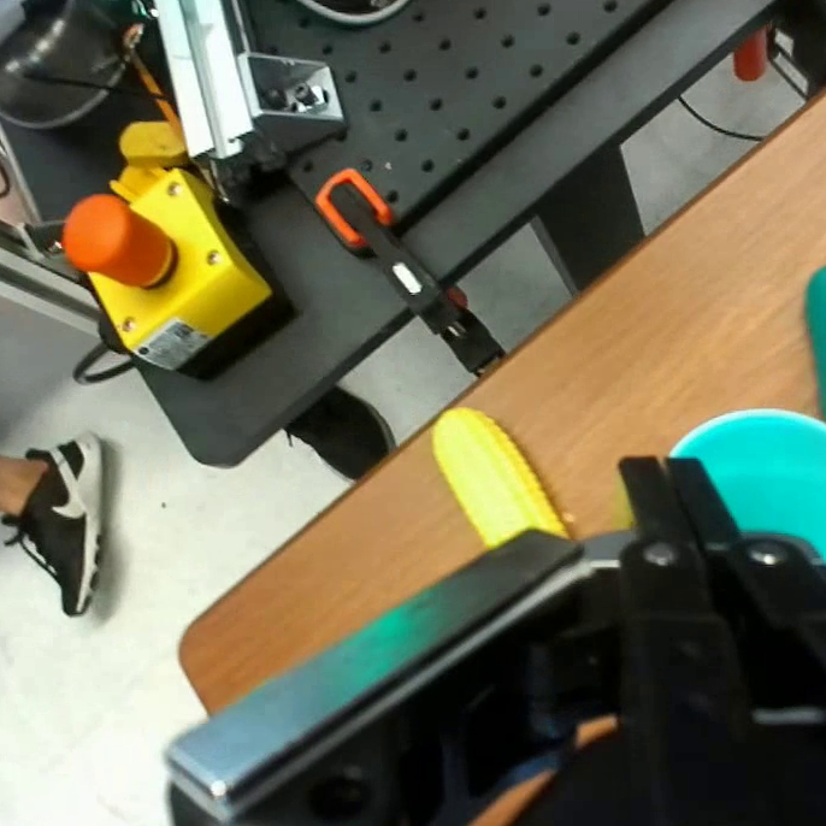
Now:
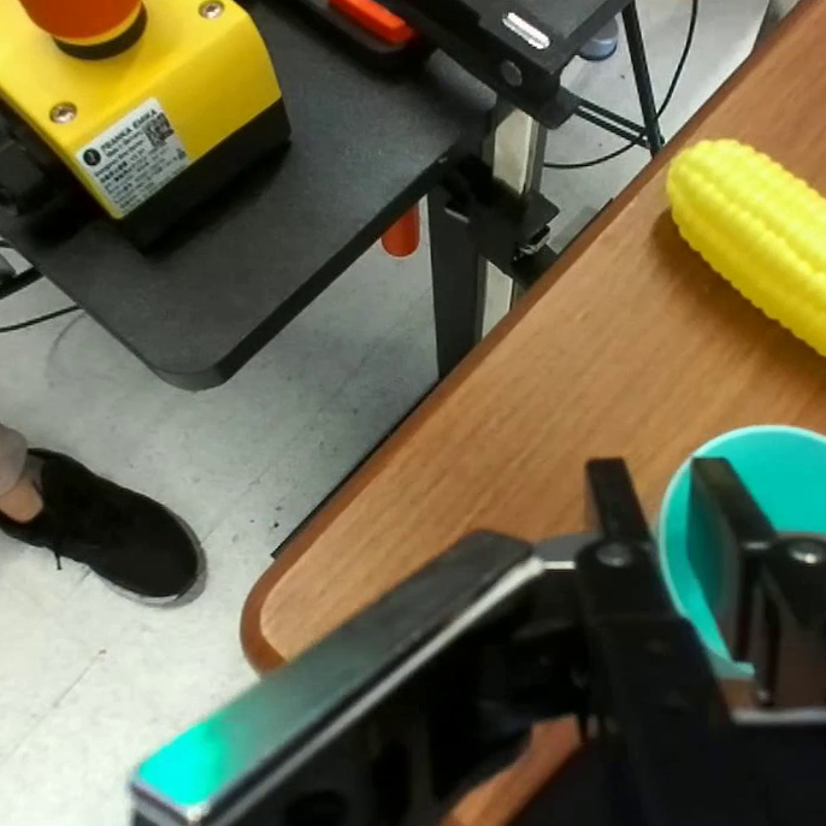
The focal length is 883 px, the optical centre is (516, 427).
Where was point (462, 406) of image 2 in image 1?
[302, 544]
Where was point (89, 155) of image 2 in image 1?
[142, 350]
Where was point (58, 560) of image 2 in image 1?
[293, 437]
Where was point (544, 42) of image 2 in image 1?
[417, 285]
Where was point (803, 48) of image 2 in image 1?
[588, 311]
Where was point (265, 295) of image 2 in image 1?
[259, 416]
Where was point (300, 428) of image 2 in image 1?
hidden
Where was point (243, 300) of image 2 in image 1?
[247, 417]
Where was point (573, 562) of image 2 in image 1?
on the gripper
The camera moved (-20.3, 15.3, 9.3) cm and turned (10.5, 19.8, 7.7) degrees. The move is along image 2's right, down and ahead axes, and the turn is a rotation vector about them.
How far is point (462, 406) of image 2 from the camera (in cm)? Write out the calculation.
In image 1: (302, 544)
Lens distortion: small
With the camera's turn undone = (302, 544) rotated by (-10.5, -19.8, -7.7) degrees = (-53, 809)
Parallax in x = -53 - 462 = -515 px
Pixels from centre = -53 - 516 = -569 px
Depth = (focal length * move right - pixels from centre * move ahead) / parallax = (883 * (-20.3) - (-569) * 9.3) / (-515) = (-17924.9 - (-5291.7)) / (-515) = -12633.2 / (-515) = 24.5 cm
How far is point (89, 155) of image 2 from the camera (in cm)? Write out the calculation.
In image 1: (142, 350)
Lens distortion: small
With the camera's turn undone = (142, 350) rotated by (-10.5, -19.8, -7.7) degrees = (-302, 604)
Parallax in y = 604 - 155 = 449 px
Pixels from centre = 604 - 427 = 177 px
Depth = (focal length * move down - pixels from centre * move ahead) / parallax = (883 * 15.3 - 177 * 9.3) / 449 = (13509.9 - 1646.1) / 449 = 11863.8 / 449 = 26.4 cm
